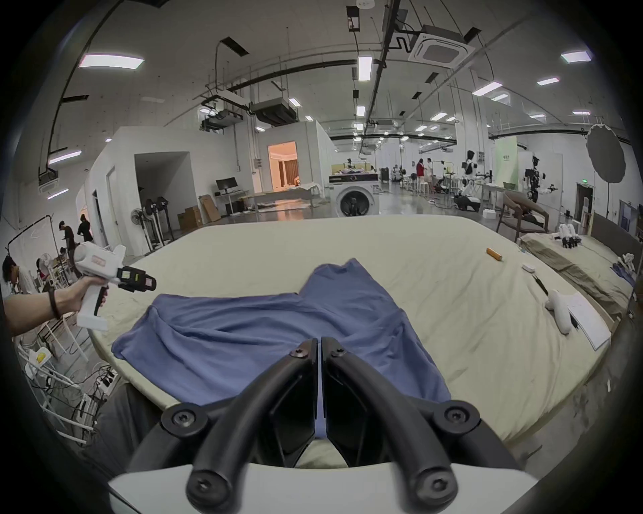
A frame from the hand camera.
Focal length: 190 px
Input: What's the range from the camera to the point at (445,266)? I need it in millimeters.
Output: 483 millimeters
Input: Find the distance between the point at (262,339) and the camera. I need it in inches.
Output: 12.3 inches
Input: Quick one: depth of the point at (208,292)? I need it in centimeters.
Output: 47.8 centimeters
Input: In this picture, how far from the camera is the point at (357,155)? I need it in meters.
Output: 7.439 meters
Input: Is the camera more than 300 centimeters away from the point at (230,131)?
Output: Yep
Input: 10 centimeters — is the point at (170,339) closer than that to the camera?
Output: Nope
